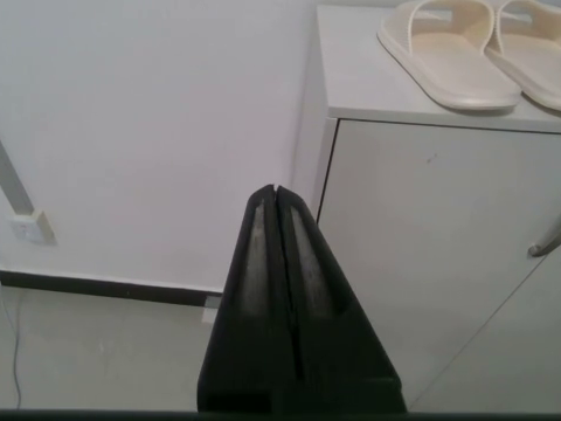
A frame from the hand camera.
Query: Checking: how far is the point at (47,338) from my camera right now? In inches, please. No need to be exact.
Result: Estimated at 27 inches.
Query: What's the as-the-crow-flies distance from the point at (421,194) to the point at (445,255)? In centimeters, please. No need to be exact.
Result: Estimated: 8 centimeters.
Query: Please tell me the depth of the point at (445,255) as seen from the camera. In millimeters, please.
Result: Maybe 319 millimeters.
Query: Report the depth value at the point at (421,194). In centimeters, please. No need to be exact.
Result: About 27 centimeters.
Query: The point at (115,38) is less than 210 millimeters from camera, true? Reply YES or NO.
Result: NO
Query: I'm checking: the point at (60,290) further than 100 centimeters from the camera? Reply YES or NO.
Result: NO
